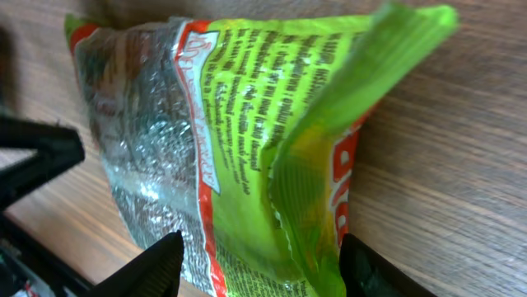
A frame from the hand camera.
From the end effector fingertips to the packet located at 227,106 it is 5.2 centimeters.
